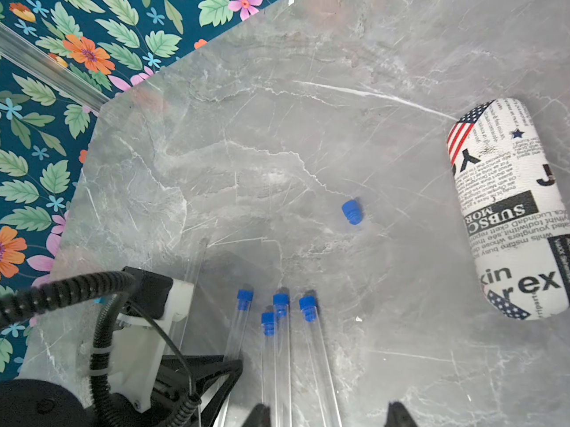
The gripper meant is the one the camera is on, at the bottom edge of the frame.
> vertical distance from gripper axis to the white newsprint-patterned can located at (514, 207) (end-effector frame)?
Up: 23 millimetres.
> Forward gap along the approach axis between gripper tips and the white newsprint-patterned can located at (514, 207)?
128 millimetres.
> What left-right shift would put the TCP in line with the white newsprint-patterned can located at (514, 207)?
Right: 129 millimetres.
